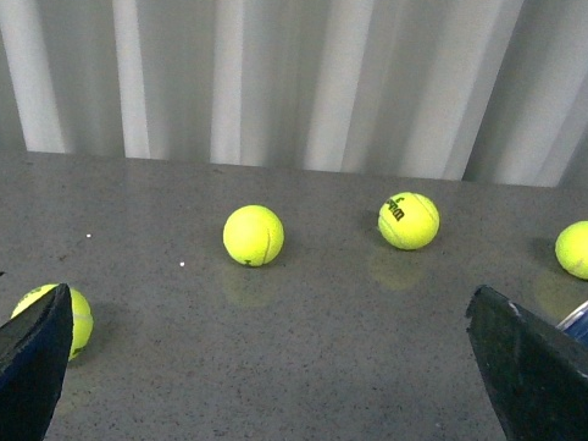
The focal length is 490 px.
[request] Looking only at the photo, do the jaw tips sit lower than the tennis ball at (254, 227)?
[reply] yes
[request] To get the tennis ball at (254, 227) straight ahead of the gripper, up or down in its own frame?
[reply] down
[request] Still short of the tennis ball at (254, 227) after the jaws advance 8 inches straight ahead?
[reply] yes
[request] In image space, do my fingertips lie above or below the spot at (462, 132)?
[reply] below
